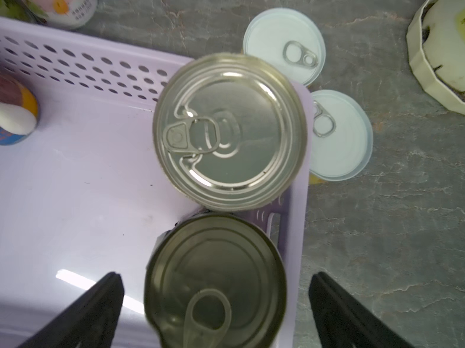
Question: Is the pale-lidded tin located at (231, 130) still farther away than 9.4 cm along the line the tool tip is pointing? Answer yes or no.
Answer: no

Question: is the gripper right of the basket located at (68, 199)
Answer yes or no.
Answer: yes

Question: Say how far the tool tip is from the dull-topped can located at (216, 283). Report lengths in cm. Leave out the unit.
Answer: 0.6

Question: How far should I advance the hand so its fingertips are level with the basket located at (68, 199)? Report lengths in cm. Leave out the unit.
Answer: 10.5

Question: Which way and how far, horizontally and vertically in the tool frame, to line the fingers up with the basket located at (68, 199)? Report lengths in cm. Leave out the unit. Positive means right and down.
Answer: [-15.0, 2.5]

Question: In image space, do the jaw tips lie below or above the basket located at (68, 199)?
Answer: below

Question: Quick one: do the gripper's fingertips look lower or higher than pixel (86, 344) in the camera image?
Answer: higher

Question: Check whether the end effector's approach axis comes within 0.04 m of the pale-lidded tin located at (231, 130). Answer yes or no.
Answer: no

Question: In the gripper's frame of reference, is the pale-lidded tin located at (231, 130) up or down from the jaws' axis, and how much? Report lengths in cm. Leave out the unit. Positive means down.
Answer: -5.8

